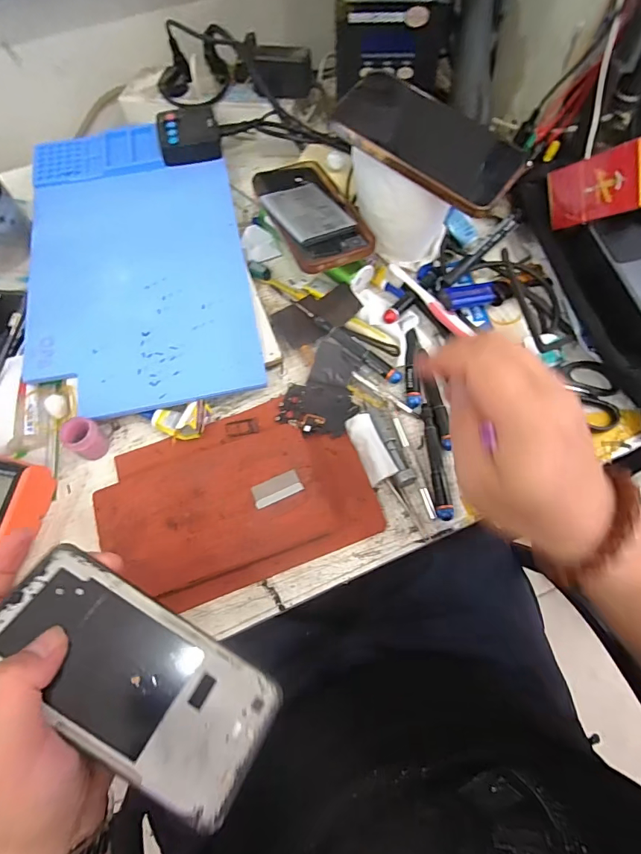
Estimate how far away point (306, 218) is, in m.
0.44
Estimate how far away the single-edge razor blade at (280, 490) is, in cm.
35.1
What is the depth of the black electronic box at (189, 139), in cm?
51.6
